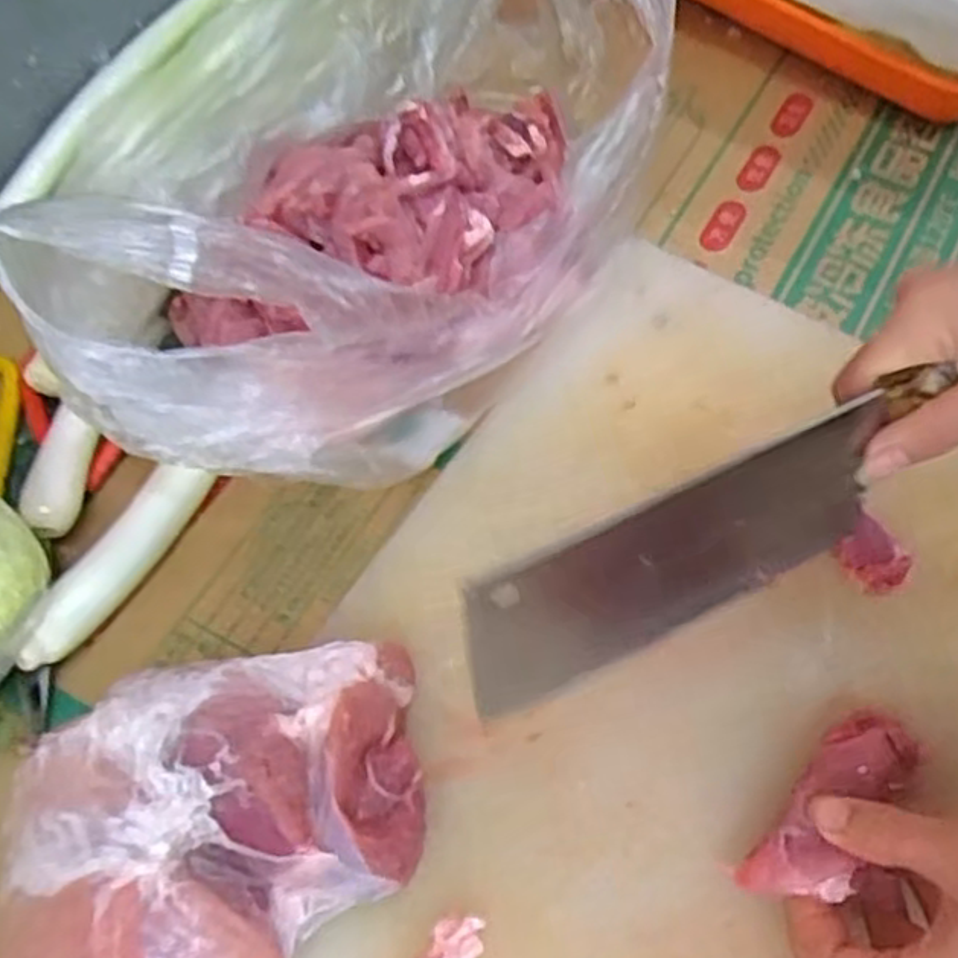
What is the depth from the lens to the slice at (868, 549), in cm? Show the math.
Opposite edges: (847, 535), (901, 584)
True size across the view: about 3.4 cm
Size in the image = sqrt((901 - 847)^2 + (584 - 535)^2) = 73 px
Focal length: about 980 px
Depth = focal length * true size / size in the image = 980 * 3.4 / 73 = 45.6 cm
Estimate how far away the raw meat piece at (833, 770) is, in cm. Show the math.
Opposite edges: (897, 721), (777, 899)
True size across the view: about 8.4 cm
Size in the image = sqrt((897 - 777)^2 + (899 - 721)^2) = 215 px
Depth = focal length * true size / size in the image = 980 * 8.4 / 215 = 38.3 cm
